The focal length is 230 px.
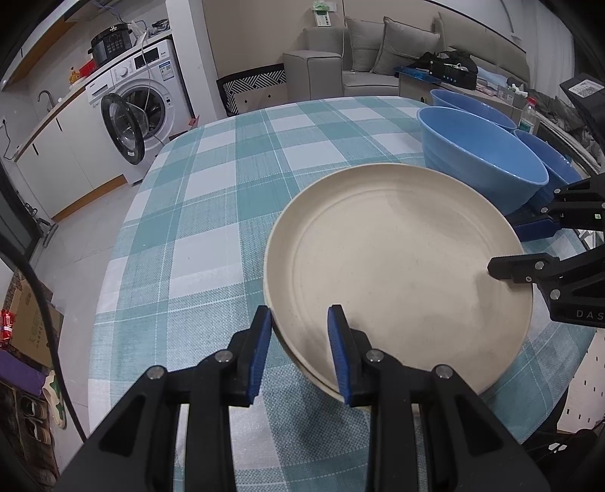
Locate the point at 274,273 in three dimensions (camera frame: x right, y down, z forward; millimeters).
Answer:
(-17, 14, 150)

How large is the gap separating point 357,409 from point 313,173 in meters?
0.254

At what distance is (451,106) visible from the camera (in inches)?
9.25

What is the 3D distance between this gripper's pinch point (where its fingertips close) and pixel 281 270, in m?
0.037

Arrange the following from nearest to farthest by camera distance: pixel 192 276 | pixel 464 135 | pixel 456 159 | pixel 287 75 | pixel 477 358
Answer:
pixel 477 358 → pixel 456 159 → pixel 192 276 → pixel 464 135 → pixel 287 75

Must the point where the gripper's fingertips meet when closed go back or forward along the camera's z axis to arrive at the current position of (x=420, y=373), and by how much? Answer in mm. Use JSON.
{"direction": "back", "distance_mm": 61}

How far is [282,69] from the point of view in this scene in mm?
1370

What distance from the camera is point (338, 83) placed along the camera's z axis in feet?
3.084

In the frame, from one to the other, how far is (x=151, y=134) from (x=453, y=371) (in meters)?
1.580

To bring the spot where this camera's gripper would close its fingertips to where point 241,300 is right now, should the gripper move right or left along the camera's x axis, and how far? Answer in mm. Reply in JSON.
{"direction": "left", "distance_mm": 48}

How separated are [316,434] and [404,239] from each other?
0.522 ft

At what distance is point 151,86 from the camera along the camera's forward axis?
0.835 m

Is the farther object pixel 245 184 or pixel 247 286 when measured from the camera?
pixel 245 184

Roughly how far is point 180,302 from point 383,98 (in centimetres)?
63.5

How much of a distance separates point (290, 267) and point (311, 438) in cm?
12.0

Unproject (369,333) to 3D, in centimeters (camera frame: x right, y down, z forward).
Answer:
(4.4, 5.2, 13.7)

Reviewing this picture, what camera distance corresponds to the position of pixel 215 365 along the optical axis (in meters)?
0.071

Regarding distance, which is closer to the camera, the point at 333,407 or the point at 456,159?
the point at 333,407

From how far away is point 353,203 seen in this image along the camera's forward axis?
0.641 ft

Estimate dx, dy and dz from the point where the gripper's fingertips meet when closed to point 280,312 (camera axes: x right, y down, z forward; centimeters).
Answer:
(-1.2, 0.2, 0.4)

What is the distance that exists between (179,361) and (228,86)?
188.3 cm

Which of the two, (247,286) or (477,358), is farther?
(247,286)

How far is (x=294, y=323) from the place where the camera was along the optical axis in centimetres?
14.2

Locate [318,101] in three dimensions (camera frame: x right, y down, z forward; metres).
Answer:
(0.044, -0.372, 0.486)

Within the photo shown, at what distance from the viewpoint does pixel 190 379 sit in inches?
2.65

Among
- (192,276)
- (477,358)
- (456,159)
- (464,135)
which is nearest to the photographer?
(477,358)

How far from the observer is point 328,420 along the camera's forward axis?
0.389ft
